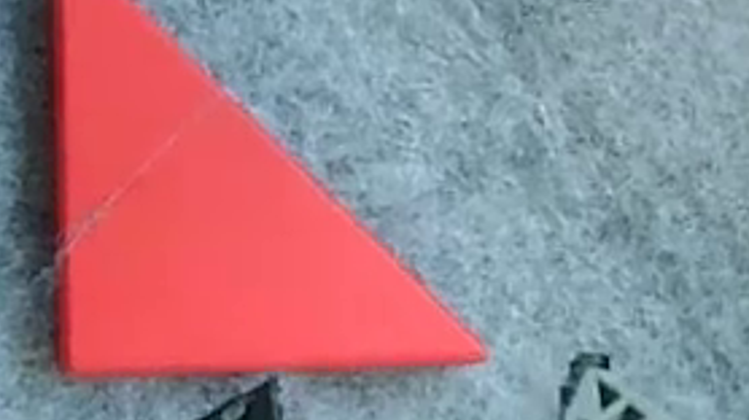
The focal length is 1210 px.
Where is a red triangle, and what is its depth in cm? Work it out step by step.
Position in the image: (203, 203)
Edge pixels: (59, 363), (278, 140)
Size in pixels = sqrt((278 - 59)^2 + (363 - 140)^2) = 313 px
Real size ≈ 4.9 cm
Distance = focal length * real size / size in pixels = 1210 * 4.9 / 313 = 18.9 cm
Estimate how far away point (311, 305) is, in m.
0.19
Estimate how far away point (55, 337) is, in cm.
18.3
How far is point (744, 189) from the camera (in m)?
0.24
